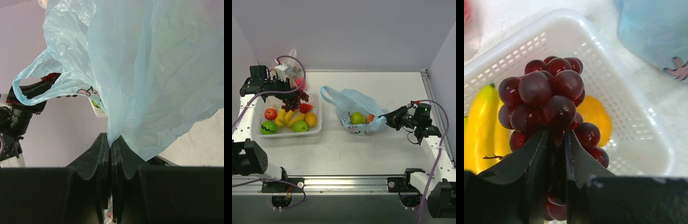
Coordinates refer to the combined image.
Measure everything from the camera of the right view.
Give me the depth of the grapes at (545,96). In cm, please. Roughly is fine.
14 cm or so.

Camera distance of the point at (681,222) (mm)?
The point at (681,222) sits about 30 mm away.

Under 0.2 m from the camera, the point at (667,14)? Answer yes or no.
No

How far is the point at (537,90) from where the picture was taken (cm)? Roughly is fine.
Somewhere near 13 cm.

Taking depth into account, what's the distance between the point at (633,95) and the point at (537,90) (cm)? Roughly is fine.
18 cm

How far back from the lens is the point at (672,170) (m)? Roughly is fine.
Looks like 0.30 m.

